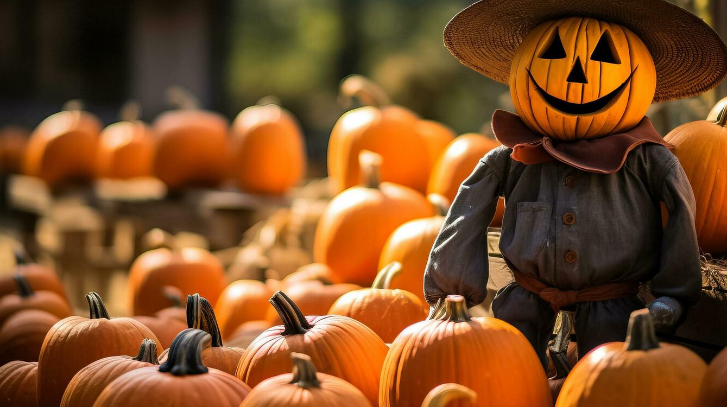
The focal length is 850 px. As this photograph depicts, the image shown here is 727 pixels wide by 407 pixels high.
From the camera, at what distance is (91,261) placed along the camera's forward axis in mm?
7012

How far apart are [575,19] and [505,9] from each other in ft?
0.71

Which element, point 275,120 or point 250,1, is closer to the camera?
point 275,120

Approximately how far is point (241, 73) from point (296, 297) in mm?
29772

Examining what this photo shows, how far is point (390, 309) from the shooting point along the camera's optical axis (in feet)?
9.02

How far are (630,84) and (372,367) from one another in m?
1.06

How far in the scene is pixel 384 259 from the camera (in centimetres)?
344

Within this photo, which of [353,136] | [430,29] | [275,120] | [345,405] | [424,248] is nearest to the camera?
[345,405]

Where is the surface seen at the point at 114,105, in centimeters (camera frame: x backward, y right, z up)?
(-1156, -342, 135)

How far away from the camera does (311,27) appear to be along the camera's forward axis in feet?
105

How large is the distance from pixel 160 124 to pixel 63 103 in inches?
230

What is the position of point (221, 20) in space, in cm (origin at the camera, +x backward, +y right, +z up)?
(-1158, -195, 252)

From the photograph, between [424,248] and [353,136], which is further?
[353,136]

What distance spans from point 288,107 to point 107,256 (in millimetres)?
23219

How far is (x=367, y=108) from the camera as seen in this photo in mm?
4638

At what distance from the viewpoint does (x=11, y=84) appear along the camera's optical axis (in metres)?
11.6

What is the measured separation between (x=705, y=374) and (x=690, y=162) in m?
0.86

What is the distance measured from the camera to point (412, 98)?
1856 centimetres

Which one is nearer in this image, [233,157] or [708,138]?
[708,138]

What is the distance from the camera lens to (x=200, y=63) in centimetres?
1153

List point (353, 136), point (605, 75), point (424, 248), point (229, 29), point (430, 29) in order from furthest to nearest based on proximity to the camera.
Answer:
1. point (430, 29)
2. point (229, 29)
3. point (353, 136)
4. point (424, 248)
5. point (605, 75)

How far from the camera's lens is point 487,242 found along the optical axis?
2.55m

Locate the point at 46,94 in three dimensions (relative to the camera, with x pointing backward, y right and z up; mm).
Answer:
(-11630, -4380, 1514)
